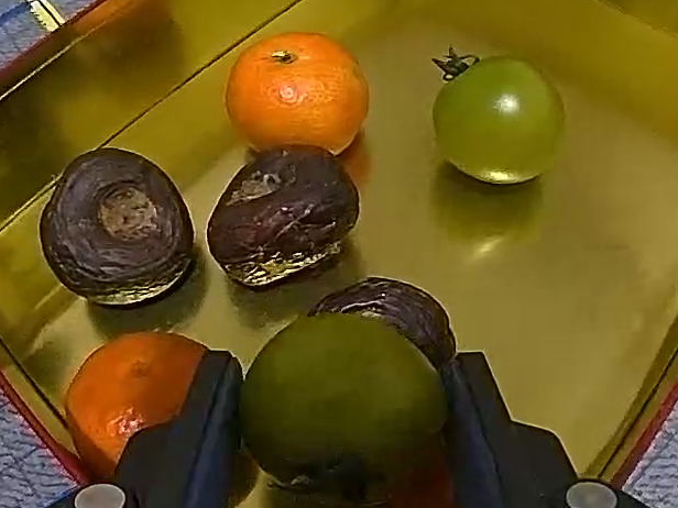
<question>If the photo were cut along a vertical line running between the orange fruit at (296, 89) and the green tomato at (498, 109), which piece would hold the green tomato at (498, 109), the right or left one?</question>
<answer>Right.</answer>
<question>To push the orange fruit at (296, 89) away from the green tomato at (498, 109), should I put my hand on the left or right side of the orange fruit at (296, 89), as seen from the camera?</question>
<answer>Right.</answer>
